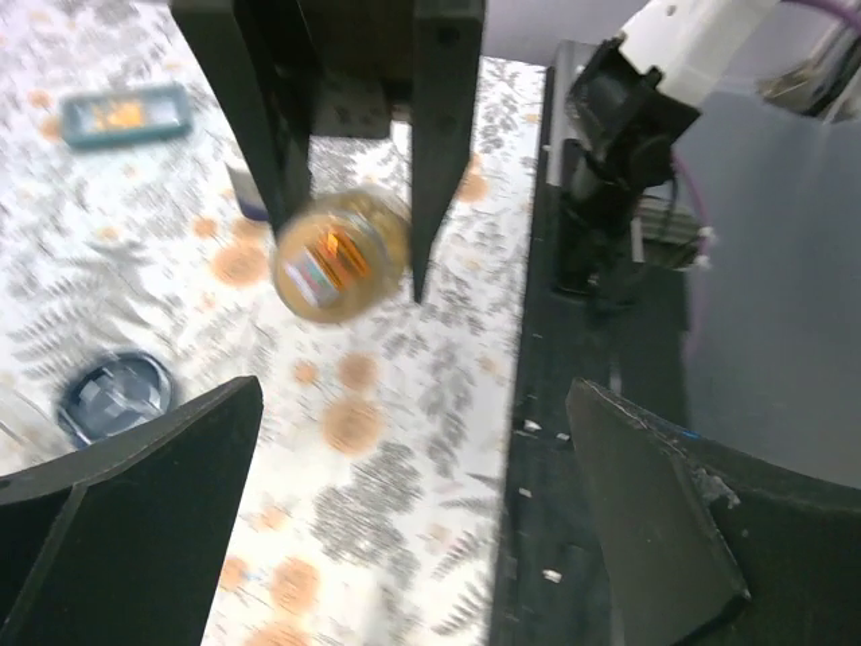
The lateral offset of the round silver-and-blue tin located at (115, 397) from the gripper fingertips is 8.2 in to the left.
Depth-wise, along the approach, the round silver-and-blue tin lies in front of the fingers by 4.3 in.
